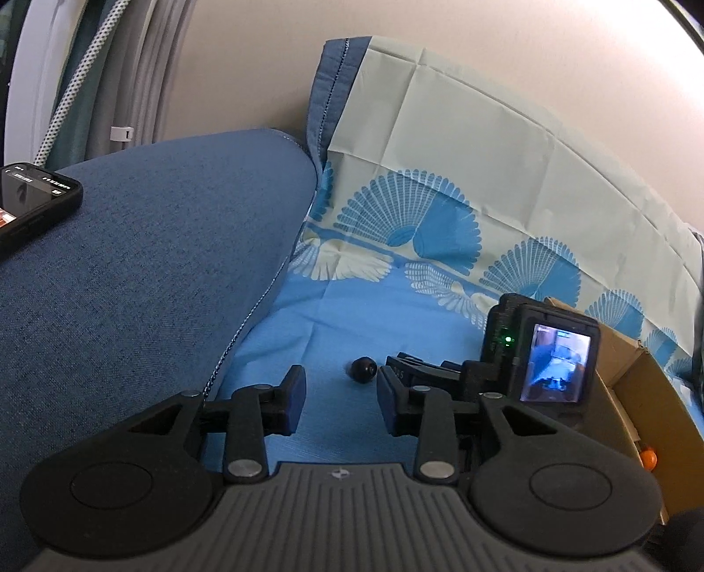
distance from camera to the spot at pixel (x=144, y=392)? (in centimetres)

12.3 cm or so.

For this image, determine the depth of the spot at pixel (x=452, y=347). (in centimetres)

The camera is 43.6 cm from the spot at pixel (x=452, y=347).

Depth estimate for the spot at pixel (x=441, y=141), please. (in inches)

Maybe 20.3 in.

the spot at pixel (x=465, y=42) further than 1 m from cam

No

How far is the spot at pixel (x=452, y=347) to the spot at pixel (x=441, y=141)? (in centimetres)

~35.4 cm

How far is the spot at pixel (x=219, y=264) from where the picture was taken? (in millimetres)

It's about 205 mm away.

